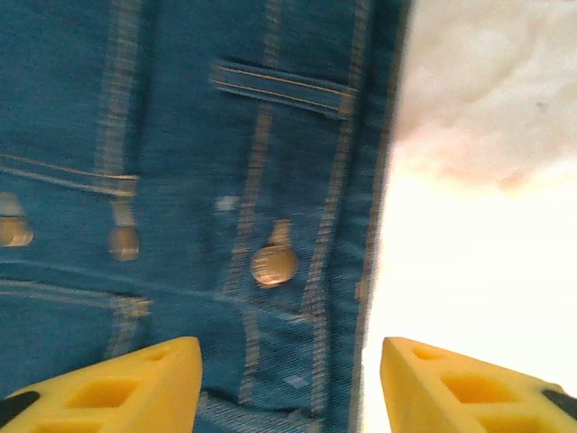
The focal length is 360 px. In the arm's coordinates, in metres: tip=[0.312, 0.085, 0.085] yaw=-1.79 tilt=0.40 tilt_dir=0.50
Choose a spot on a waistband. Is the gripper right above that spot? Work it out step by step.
Waistband: at (361, 180)
Where the gripper would land: (332, 274)
Gap right in the picture ≈ 0.012 m
Gap up in the picture ≈ 0.043 m
Picture right, in the arm's axes = (cos(yaw), sin(yaw)) = (cos(-1.79), sin(-1.79)) = (-0.217, -0.976)
Picture up, in the arm's axes = (-sin(yaw), cos(yaw)) = (0.976, -0.217)
Move = gap right · picture right + gap up · picture up = 0.012 · (-0.217, -0.976) + 0.043 · (0.976, -0.217) = (0.039, -0.021) m
Goal = tip + move = (0.312, 0.085) + (0.039, -0.021) = (0.351, 0.064) m
Length of the move = √(0.039² + (-0.021)²) = 0.044 m
Lined up (within 0.02 m)? 0.044 ≥ 0.02, so no
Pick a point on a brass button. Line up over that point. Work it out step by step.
Brass button: at (272, 263)
Where the gripper would land: (332, 274)
Gap right in the picture ≈ -0.028 m
Gap up in the picture ≈ 0.003 m
Picture right, in the arm's axes = (cos(yaw), sin(yaw)) = (cos(-1.79), sin(-1.79)) = (-0.217, -0.976)
Picture up, in the arm's axes = (-sin(yaw), cos(yaw)) = (0.976, -0.217)
Move = gap right · picture right + gap up · picture up = -0.028 · (-0.217, -0.976) + 0.003 · (0.976, -0.217) = (0.009, 0.027) m
Goal = tip + move = (0.312, 0.085) + (0.009, 0.027) = (0.321, 0.112) m
Length of the move = √(0.009² + 0.027²) = 0.028 m
Lined up to begin with (within 0.02 m)? 0.028 ≥ 0.02, so no
